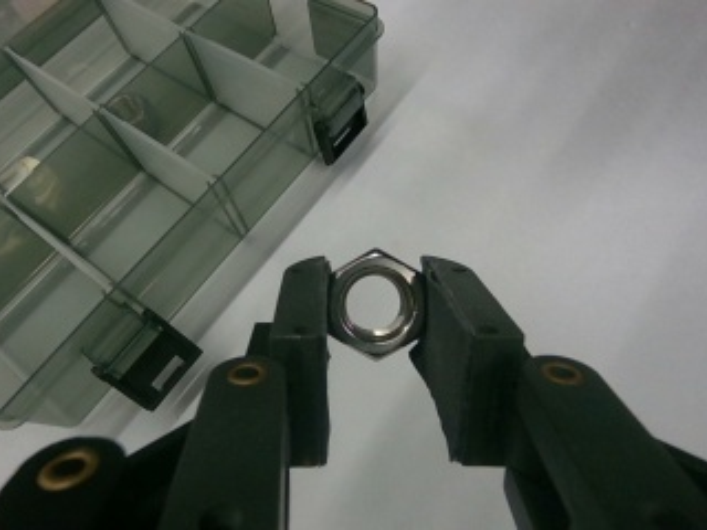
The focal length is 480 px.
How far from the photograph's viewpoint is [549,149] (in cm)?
20.7

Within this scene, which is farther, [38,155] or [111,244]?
[38,155]

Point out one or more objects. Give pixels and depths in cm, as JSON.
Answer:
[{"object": "shiny steel hex nut", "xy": [374, 303], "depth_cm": 18.4}]

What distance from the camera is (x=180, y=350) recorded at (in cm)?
16.5

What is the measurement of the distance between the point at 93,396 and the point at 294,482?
7.7 cm

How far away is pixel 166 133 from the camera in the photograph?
215 millimetres

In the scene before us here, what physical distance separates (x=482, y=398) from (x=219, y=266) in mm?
144

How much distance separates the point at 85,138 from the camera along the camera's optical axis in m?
0.179

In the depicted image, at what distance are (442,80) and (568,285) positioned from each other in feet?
0.367

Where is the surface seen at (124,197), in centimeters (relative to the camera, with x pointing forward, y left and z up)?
(21.0, 10.2, 3.0)

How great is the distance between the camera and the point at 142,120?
0.199 metres

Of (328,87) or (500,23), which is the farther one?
(500,23)

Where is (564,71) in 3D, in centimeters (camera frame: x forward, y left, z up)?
(22.4, -9.7, 8.9)

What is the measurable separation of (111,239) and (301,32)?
129 millimetres

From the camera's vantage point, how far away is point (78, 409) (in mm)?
162

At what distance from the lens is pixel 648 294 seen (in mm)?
178

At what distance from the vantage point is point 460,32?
0.239 meters

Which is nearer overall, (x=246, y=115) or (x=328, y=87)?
(x=328, y=87)
